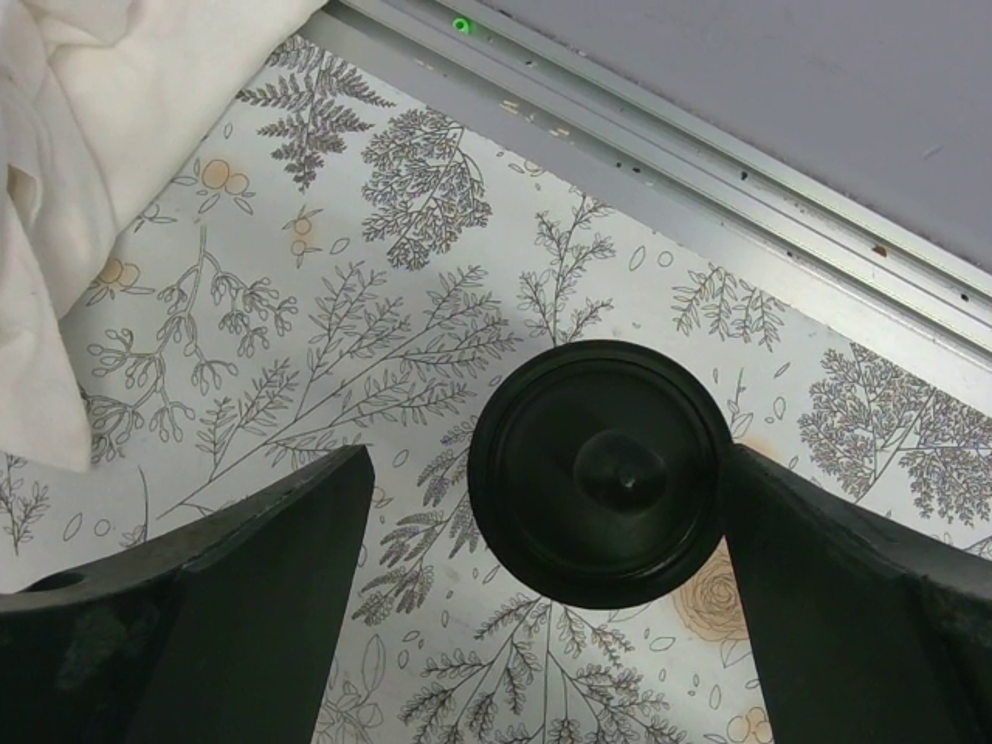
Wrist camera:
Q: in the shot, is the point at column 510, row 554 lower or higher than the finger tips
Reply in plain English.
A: In the shot, the point at column 510, row 554 appears lower than the finger tips.
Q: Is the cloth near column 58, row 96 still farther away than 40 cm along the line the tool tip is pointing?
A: no
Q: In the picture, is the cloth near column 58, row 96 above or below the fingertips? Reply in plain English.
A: The cloth near column 58, row 96 appears above the fingertips in the picture.
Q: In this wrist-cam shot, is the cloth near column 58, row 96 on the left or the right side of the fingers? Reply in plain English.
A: To grasp the cloth near column 58, row 96, the jaws have to slide left.
